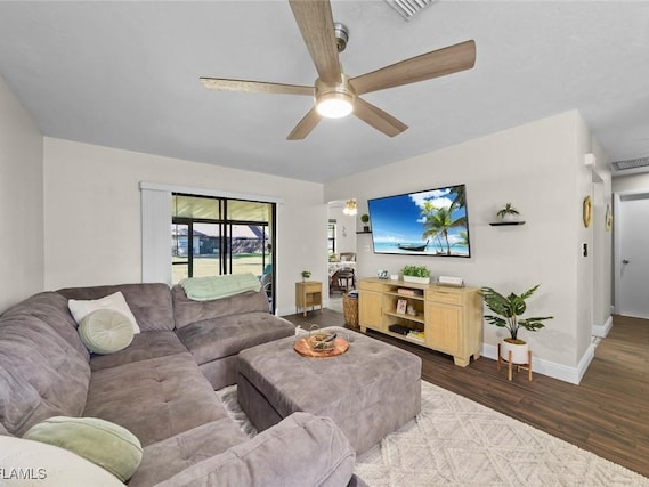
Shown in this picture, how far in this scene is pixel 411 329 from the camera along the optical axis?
357 centimetres

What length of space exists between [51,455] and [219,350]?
73.2 inches

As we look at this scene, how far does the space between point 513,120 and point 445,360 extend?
2599 millimetres

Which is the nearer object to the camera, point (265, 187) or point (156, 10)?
point (156, 10)

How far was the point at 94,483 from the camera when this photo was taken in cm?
61

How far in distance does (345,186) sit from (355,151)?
1.38 meters

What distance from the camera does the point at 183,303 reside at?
9.49 ft

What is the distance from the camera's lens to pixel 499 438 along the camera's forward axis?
5.77ft

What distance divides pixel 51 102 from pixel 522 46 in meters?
3.65

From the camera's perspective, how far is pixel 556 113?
247 cm

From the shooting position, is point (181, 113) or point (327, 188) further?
point (327, 188)

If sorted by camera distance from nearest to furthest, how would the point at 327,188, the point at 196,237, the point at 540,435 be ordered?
1. the point at 540,435
2. the point at 196,237
3. the point at 327,188

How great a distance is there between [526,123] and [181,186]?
4.31 meters

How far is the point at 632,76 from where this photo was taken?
1896 mm

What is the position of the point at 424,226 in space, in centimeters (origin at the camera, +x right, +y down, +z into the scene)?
(134, -23, 354)

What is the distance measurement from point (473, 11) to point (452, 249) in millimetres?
2457

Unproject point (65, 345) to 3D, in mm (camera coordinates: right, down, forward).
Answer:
(-1551, 609, 1664)

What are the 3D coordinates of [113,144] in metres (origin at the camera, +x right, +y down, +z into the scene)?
(-2.59, -1.22, 3.39)

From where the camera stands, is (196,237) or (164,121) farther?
(196,237)

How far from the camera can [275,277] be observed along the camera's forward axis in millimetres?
4926

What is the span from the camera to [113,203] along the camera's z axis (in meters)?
3.55

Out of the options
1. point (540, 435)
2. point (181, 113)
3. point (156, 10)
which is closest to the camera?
point (156, 10)

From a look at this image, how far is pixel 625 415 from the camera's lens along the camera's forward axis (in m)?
1.96
